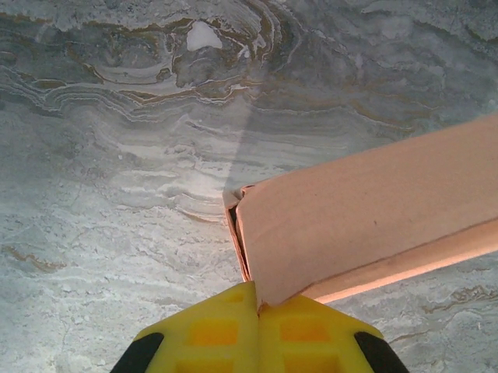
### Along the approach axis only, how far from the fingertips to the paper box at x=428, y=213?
Roughly 0.6 cm

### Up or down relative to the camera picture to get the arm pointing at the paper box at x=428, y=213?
Up

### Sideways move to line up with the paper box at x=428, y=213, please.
4.8 cm right

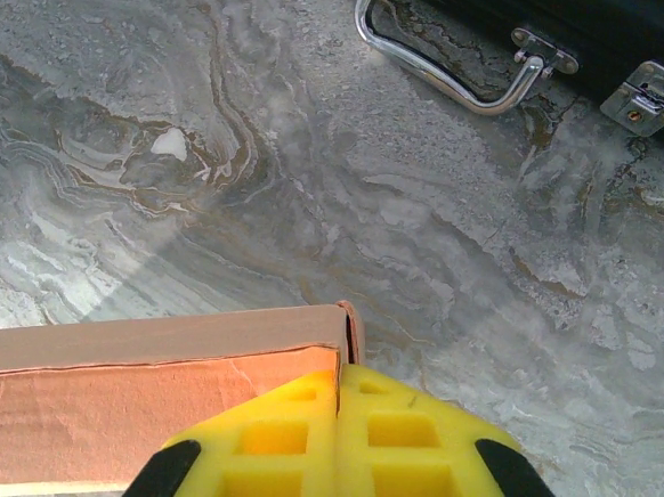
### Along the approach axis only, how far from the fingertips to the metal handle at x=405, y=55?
Roughly 18.5 cm

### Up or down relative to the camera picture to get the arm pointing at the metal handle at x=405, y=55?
Up

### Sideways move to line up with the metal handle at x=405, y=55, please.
3.9 cm right

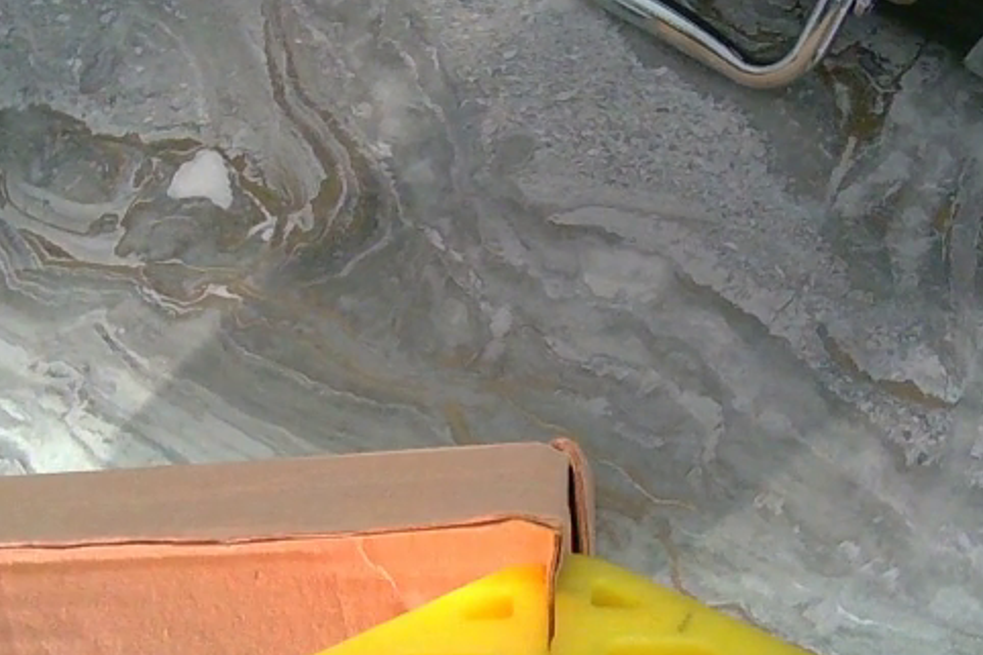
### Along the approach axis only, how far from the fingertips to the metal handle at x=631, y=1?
Roughly 18.1 cm

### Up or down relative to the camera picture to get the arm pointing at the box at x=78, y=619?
Down

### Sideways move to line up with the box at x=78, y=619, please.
6.3 cm left

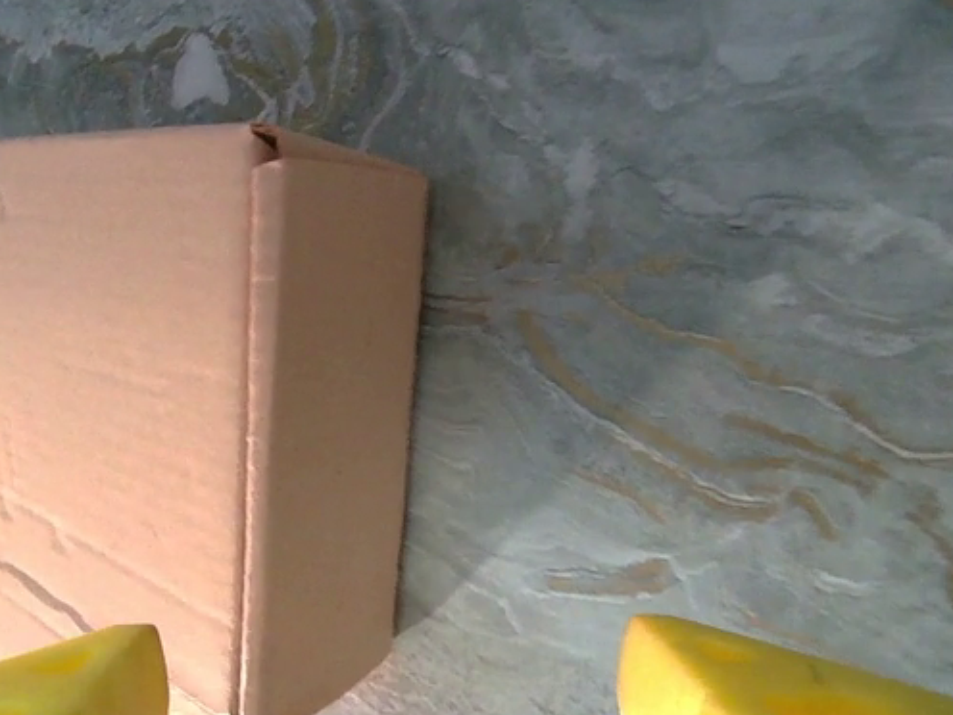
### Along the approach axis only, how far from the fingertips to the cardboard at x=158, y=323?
Roughly 5.5 cm

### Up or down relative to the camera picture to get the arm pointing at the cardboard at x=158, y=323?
Up

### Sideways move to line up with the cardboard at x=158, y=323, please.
4.1 cm left

